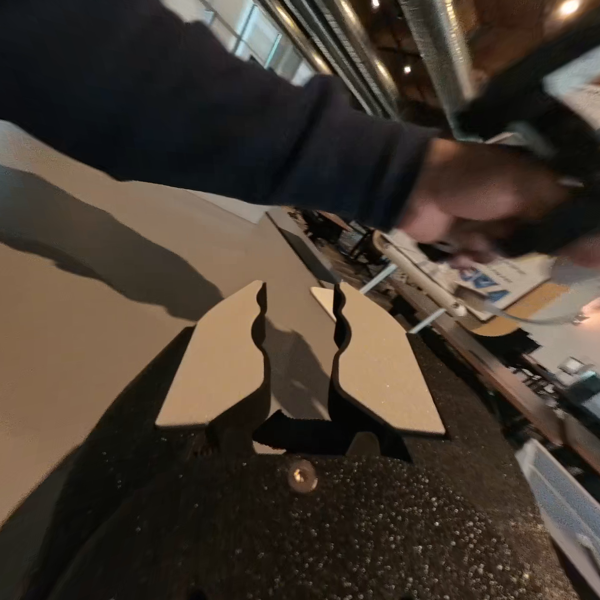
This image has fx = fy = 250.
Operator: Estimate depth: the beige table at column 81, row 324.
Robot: 20 cm.
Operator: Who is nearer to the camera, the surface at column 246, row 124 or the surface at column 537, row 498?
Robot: The surface at column 246, row 124, by the look of it.
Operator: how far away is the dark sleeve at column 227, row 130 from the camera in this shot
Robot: I'd estimate 17 cm.
